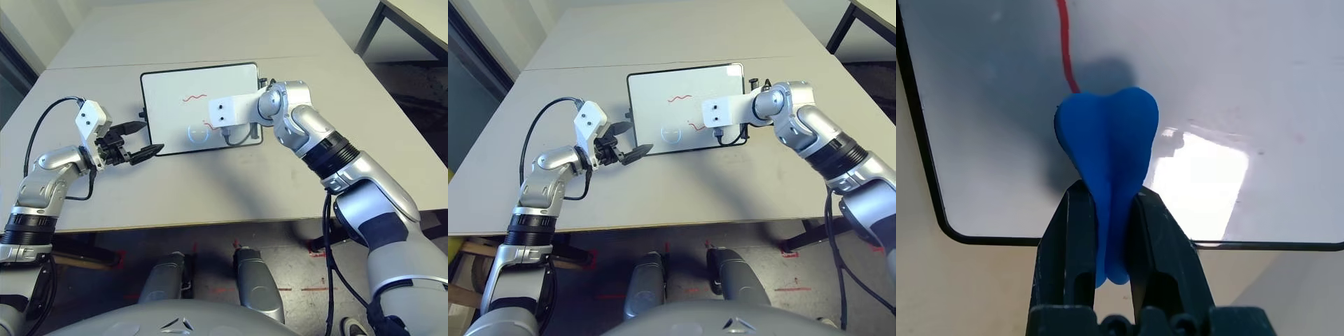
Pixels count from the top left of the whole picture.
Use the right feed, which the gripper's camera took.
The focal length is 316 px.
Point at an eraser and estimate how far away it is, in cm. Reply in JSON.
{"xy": [1108, 151], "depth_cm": 10.5}
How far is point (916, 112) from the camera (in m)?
0.13
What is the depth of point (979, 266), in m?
0.16
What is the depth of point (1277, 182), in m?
0.14
